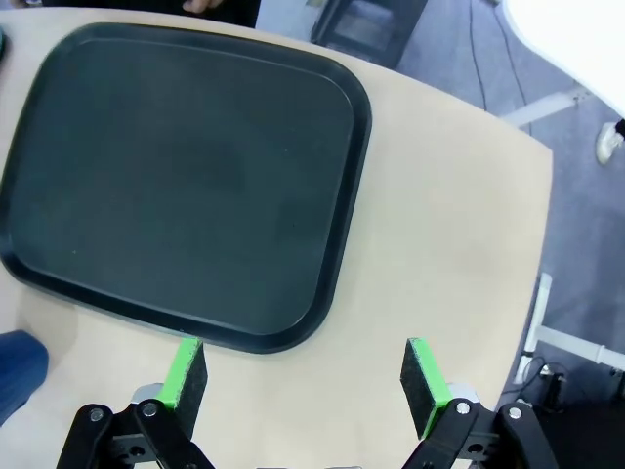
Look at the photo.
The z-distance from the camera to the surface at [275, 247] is 301 millimeters.
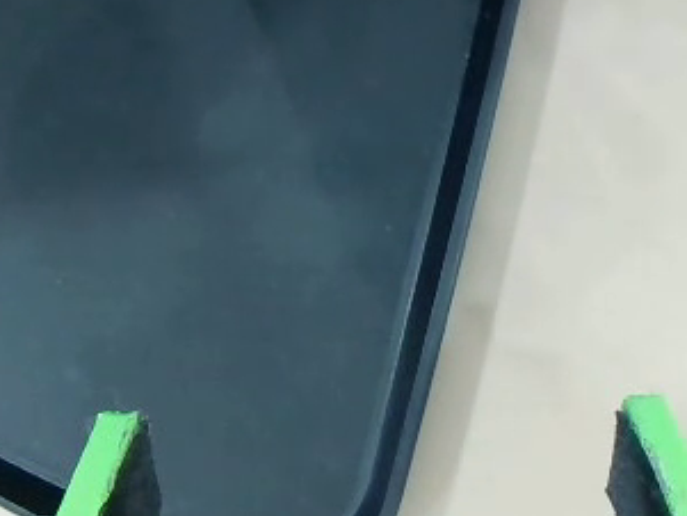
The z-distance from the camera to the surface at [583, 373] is 246 millimeters.
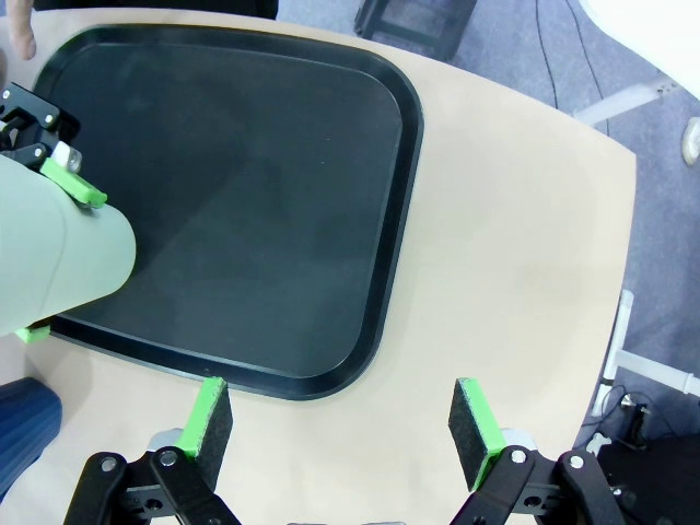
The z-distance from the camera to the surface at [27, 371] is 272 millimeters.
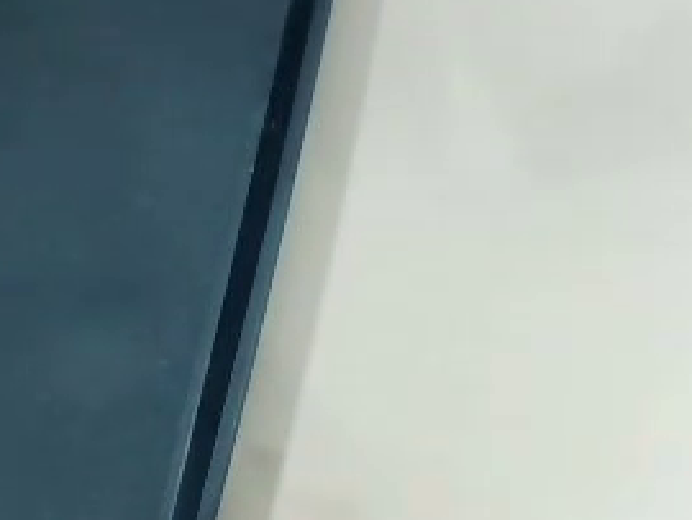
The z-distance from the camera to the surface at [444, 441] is 251 millimeters.
